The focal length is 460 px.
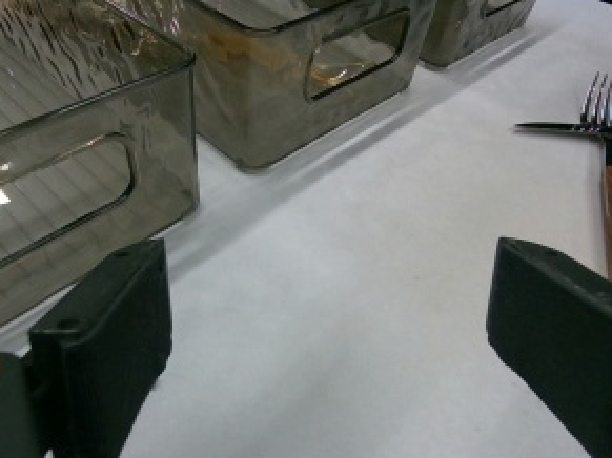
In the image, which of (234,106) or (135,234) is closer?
(135,234)

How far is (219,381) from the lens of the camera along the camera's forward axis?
163mm

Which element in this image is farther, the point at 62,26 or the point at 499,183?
the point at 499,183

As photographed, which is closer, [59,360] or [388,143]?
[59,360]

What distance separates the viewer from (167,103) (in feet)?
0.537

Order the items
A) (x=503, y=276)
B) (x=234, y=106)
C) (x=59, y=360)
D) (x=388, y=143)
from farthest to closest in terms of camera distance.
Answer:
(x=388, y=143), (x=234, y=106), (x=503, y=276), (x=59, y=360)

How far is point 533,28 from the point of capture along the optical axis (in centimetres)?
41.2

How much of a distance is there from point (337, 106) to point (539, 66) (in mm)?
206

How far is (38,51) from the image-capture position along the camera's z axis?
267 mm

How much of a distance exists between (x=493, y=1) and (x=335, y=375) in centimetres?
30.3

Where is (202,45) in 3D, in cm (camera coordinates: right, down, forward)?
(-4.7, -8.4, 20.7)

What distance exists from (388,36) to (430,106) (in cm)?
5.4

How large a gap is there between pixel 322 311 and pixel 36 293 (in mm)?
110

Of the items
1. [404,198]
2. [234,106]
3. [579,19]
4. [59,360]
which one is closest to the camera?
[59,360]

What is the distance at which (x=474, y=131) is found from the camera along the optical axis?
29.2cm

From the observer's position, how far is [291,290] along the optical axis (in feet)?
0.634

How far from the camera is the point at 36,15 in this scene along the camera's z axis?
0.802ft

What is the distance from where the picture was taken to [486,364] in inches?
7.09

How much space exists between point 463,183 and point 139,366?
215mm

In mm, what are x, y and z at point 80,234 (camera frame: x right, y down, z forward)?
(-84, 2, 168)

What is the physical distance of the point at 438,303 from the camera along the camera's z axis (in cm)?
19.8

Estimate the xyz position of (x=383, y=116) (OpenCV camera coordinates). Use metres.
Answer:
(0.049, -0.071, 0.291)

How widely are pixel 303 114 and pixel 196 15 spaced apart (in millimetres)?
70
